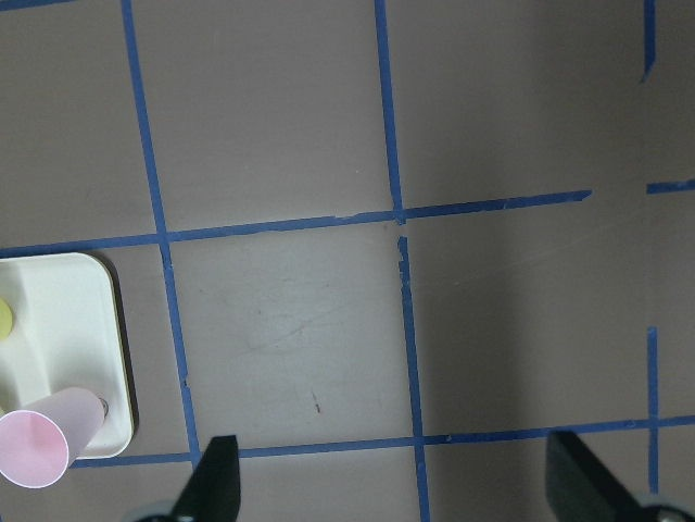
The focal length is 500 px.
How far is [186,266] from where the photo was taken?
0.513 m

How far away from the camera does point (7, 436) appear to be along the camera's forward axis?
0.467m

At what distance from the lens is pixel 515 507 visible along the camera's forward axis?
1.760ft

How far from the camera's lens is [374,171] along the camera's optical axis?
49.0 cm

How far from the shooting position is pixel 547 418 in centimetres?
52.0

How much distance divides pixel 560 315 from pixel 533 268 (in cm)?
5.7

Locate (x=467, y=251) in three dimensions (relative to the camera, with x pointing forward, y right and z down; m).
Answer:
(0.498, 0.116, -0.011)

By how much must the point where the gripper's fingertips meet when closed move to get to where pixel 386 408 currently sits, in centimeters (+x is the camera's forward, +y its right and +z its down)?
(36.6, 2.5, 9.4)

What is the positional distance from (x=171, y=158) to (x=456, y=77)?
0.940 feet

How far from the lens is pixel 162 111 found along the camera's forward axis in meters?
0.490

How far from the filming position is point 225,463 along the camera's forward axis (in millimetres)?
131

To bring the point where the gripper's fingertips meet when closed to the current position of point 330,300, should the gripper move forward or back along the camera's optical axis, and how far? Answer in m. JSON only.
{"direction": "forward", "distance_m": 0.351}

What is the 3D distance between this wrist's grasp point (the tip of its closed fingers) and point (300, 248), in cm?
35.8

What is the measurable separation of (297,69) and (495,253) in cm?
26.2

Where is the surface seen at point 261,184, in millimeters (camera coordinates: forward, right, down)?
(497, -88, -78)

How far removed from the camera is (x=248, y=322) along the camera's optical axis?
51.9cm

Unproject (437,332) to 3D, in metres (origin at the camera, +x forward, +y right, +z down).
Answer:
(0.512, 0.088, 0.070)

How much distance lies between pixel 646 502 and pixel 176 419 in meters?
0.506

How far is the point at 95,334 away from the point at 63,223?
0.118 meters

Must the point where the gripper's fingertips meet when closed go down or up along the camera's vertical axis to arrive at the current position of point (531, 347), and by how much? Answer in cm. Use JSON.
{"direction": "down", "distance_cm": 2.8}

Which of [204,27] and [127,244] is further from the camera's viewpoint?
[127,244]

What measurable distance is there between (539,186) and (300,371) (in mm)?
302

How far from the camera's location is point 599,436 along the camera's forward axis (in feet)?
1.707

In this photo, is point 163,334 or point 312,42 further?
point 163,334

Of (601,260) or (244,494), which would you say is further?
(244,494)
